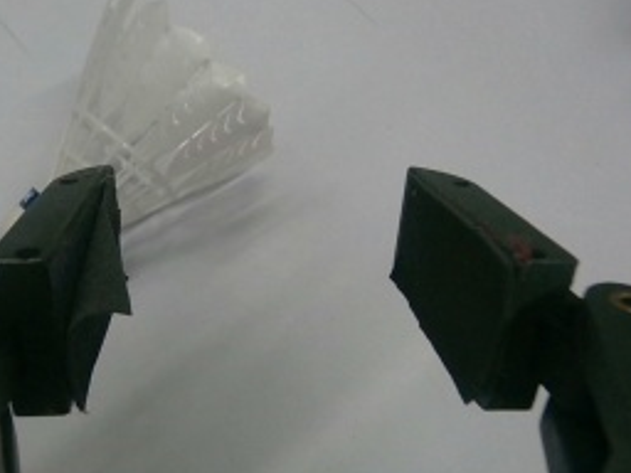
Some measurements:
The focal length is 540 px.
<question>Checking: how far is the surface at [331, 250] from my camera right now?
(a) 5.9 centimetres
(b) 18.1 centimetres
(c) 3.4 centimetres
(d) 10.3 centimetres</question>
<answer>(b) 18.1 centimetres</answer>
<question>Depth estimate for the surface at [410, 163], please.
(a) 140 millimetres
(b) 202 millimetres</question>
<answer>(b) 202 millimetres</answer>
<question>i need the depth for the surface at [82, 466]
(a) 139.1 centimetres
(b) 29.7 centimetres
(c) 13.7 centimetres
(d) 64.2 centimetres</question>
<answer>(c) 13.7 centimetres</answer>
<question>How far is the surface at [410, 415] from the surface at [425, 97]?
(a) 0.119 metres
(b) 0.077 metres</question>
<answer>(a) 0.119 metres</answer>
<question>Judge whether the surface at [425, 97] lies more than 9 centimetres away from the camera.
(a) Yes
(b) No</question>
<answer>(a) Yes</answer>
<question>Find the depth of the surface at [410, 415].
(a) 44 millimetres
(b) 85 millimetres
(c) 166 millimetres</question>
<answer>(c) 166 millimetres</answer>
